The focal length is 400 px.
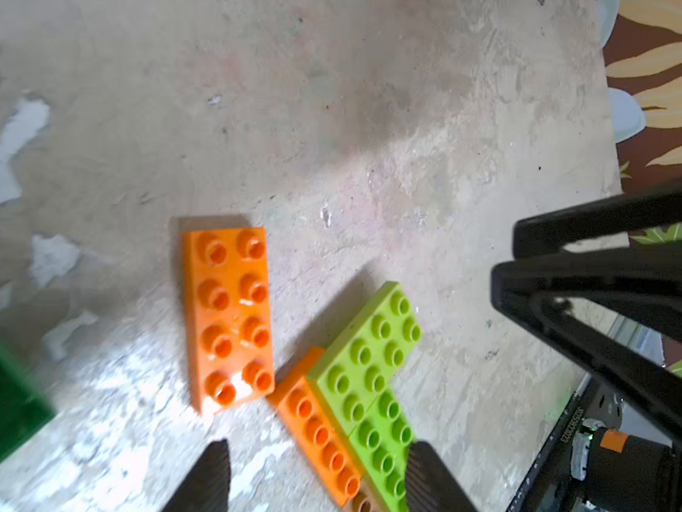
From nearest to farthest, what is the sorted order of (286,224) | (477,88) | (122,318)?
(122,318)
(286,224)
(477,88)

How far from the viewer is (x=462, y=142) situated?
0.884 ft

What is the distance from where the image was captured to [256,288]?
0.16 meters

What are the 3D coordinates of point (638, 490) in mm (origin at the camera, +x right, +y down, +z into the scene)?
(232, 171, 334)

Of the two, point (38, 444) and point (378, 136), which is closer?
point (38, 444)

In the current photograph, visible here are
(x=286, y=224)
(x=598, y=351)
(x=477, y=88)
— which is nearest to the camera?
(x=598, y=351)

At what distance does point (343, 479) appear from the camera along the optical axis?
189mm

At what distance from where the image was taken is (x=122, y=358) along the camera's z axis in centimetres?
13.7

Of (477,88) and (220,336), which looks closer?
(220,336)

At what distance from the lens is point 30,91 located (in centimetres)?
11.7

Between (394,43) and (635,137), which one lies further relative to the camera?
(635,137)

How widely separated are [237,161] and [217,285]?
4.9cm

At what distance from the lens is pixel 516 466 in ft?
1.06

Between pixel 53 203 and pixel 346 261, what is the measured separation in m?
0.12

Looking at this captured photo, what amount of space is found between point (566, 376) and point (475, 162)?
0.743ft

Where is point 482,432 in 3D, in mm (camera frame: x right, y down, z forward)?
(98, 114, 290)

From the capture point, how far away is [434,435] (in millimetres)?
254

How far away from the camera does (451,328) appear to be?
0.866 feet

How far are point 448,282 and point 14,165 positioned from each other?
225 mm

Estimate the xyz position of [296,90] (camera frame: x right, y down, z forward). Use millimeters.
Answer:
(-21, -71, 181)

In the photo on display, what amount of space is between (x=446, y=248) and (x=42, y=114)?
0.21 m

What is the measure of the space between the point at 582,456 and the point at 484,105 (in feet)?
0.95

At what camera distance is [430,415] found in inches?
9.90
